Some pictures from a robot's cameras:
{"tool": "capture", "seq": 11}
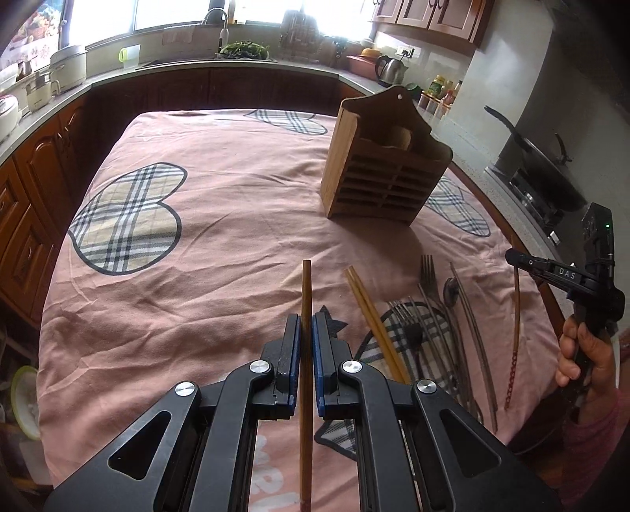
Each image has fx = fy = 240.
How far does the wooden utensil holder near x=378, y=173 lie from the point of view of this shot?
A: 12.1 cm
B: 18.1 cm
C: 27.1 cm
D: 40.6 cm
C
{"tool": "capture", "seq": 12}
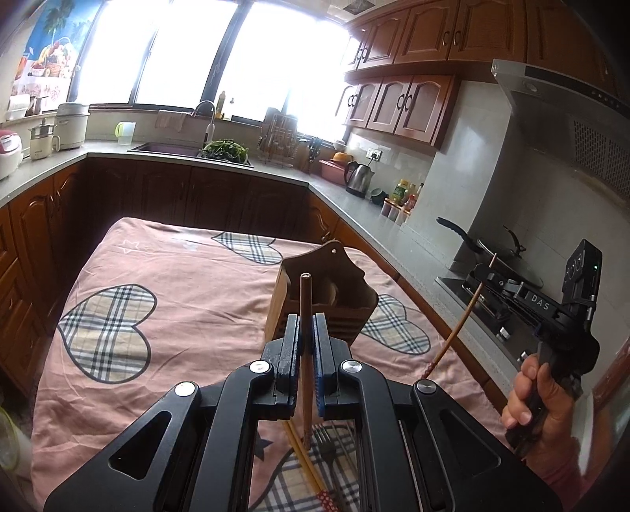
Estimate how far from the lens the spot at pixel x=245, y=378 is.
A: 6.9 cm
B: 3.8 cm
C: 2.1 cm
A
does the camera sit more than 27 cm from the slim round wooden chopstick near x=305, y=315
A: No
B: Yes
A
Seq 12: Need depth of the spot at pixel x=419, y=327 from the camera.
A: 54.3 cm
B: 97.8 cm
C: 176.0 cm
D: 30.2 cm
A
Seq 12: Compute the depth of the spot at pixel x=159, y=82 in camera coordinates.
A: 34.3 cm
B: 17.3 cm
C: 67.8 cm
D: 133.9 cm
D
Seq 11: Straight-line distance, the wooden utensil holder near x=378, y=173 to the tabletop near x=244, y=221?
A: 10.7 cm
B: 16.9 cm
B
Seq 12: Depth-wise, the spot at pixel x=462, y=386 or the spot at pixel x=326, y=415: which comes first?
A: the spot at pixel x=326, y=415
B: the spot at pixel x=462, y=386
A
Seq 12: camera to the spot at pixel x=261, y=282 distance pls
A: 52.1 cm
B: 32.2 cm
A
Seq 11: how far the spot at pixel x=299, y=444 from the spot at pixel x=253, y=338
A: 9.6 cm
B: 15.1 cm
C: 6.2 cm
A
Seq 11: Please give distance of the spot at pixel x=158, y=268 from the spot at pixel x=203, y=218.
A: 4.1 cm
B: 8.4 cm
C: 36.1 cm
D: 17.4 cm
B
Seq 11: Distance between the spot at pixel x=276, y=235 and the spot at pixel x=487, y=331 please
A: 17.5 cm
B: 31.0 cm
B
